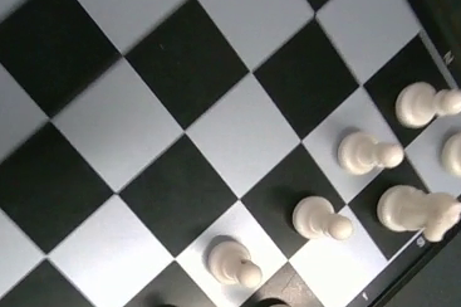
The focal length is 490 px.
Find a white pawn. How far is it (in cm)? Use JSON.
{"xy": [418, 102], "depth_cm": 18.1}
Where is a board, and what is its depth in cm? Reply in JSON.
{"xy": [23, 113], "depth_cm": 15.6}
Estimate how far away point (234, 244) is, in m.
0.174
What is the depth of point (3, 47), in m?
0.151
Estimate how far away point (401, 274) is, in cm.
20.1
